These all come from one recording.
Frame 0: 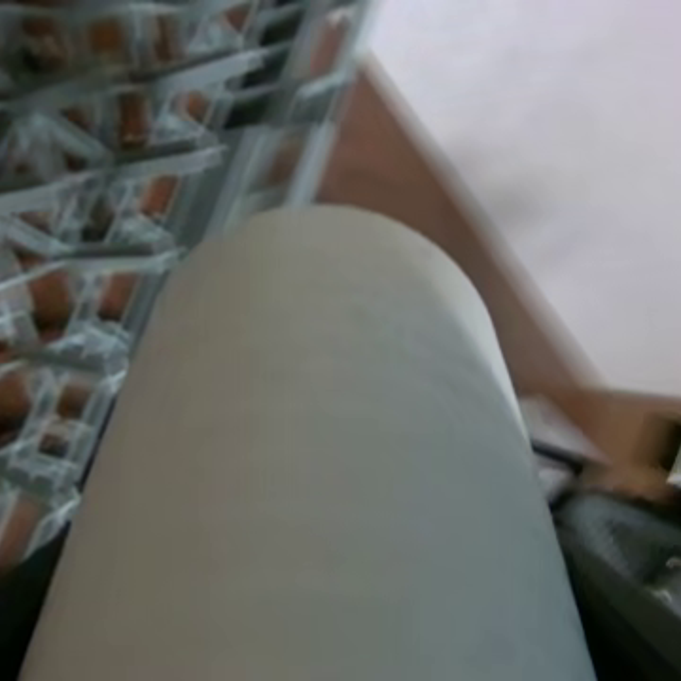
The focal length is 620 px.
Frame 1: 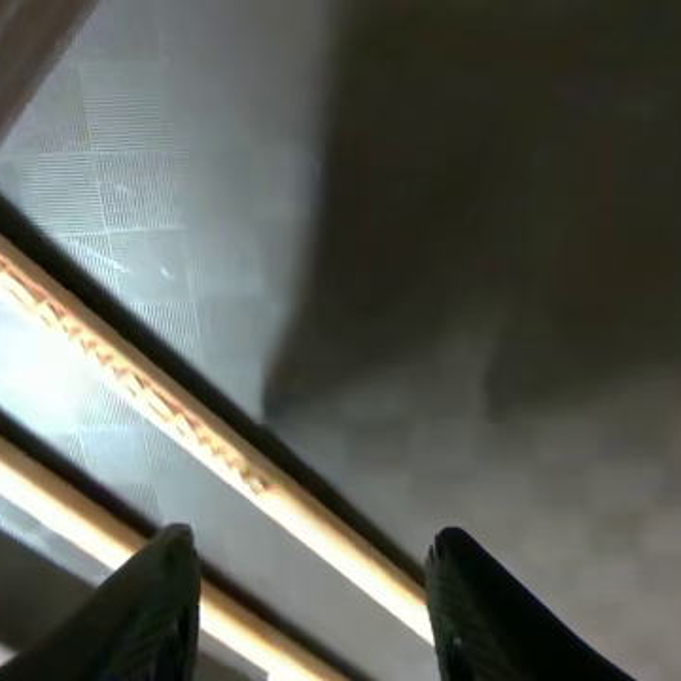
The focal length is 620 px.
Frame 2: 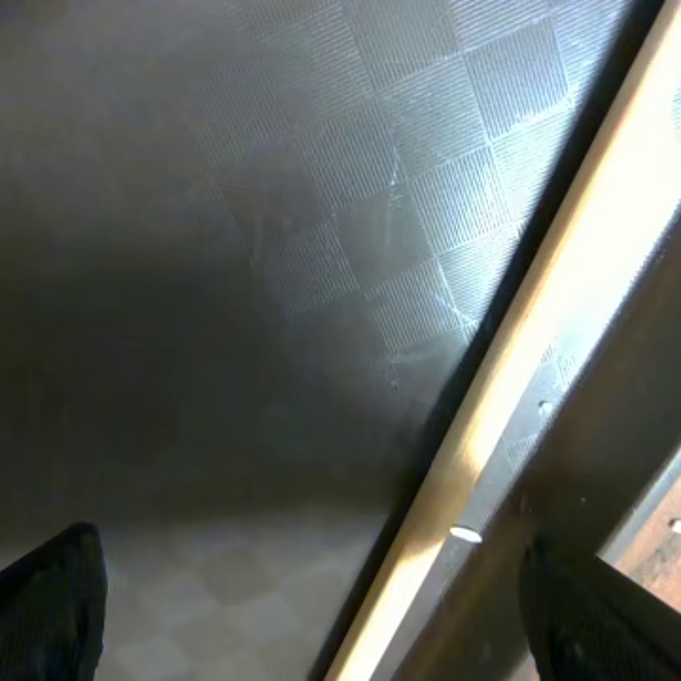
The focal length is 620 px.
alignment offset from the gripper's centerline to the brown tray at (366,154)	right 0.8 cm, up 5.8 cm
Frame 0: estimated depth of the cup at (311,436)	7.4 cm
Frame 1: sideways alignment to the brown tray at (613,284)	right 5.3 cm
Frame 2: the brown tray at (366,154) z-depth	8.7 cm
